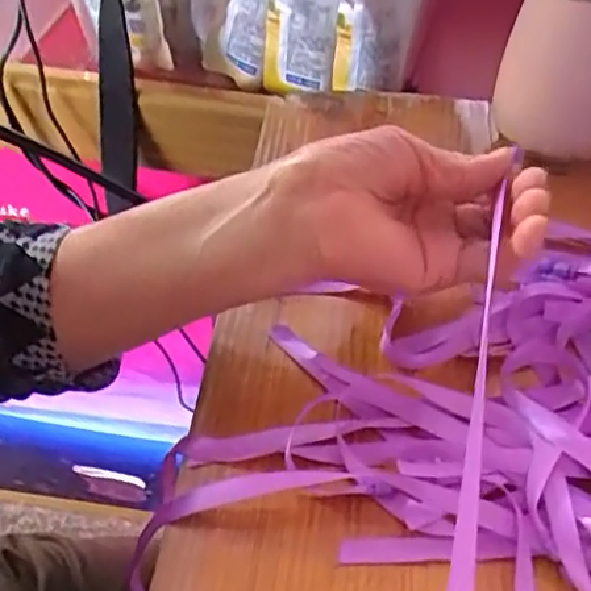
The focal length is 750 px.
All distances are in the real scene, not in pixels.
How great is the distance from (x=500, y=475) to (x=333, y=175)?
0.136 meters

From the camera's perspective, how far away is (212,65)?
598mm

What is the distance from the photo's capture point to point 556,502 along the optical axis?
277mm

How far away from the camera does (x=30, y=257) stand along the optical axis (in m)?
0.337

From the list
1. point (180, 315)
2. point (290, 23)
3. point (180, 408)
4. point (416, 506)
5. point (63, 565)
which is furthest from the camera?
point (180, 408)

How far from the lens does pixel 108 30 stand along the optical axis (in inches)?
21.14

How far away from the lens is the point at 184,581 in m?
0.278

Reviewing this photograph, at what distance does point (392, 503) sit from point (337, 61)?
354mm

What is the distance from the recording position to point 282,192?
0.981 ft

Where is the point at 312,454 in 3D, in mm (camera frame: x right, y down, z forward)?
(7, 67, 311)

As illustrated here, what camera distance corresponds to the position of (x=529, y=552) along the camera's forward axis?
275mm

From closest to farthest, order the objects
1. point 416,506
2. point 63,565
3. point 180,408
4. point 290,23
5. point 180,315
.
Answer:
point 416,506
point 180,315
point 63,565
point 290,23
point 180,408

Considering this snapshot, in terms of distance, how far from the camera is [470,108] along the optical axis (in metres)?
0.504

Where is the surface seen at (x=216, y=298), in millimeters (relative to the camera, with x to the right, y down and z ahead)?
(-33, 1, 315)

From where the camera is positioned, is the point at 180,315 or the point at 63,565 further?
the point at 63,565

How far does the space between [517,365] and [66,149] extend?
15.75 inches

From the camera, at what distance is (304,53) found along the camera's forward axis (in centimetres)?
55.3

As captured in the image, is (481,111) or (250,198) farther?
(481,111)

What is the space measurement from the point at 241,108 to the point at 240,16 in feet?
0.209

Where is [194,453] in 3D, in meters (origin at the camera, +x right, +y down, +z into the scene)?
(-0.042, 0.067, 0.314)

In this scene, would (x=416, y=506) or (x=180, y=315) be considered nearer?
(x=416, y=506)

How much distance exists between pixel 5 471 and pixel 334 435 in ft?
2.796

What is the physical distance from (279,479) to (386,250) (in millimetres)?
100
